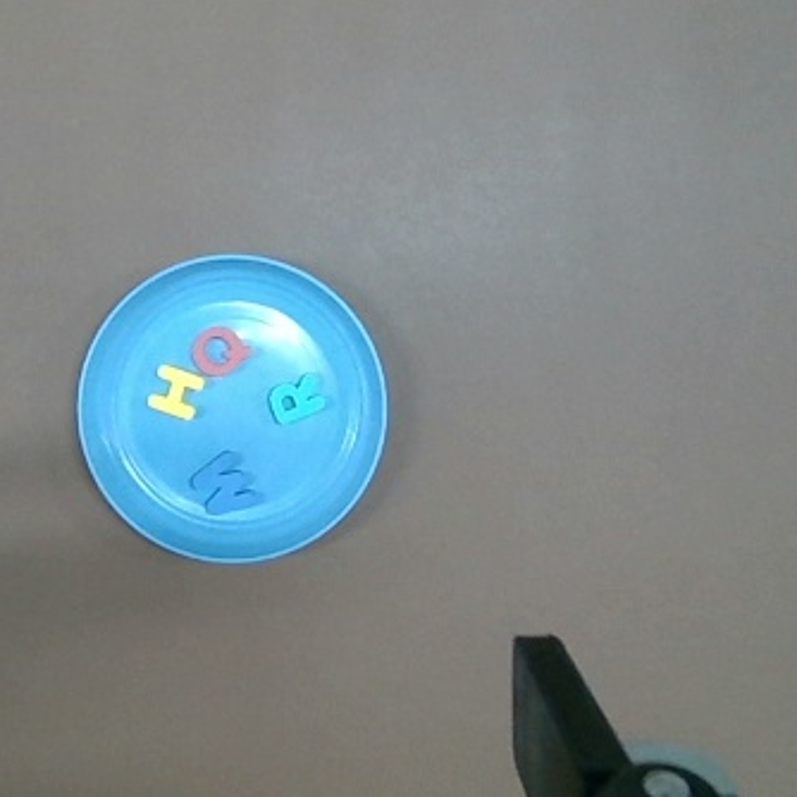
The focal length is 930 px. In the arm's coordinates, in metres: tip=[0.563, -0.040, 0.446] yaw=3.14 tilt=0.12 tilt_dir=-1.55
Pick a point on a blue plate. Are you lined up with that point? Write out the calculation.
Blue plate: pixel (232, 406)
Where the gripper would land: (283, 404)
Gap right in the image ≈ -0.034 m
Gap up in the image ≈ -0.001 m
Image right, in the arm's axes = (cos(yaw), sin(yaw)) = (cos(3.14), sin(3.14)) = (-1.000, 0.002)
Image up, in the arm's axes = (-sin(yaw), cos(yaw)) = (-0.002, -1.000)
Move = gap right * image right + gap up * image up = -0.034 * (-1.000, 0.002) + (-0.001) * (-0.002, -1.000) = (0.034, 0.001) m
Goal = tip + move = (0.563, -0.040) + (0.034, 0.001) = (0.597, -0.039) m
Length of the move = sqrt(0.034^2 + 0.001^2) = 0.034 m
Lined up (within 0.02 m)? 0.034 >= 0.02, so no
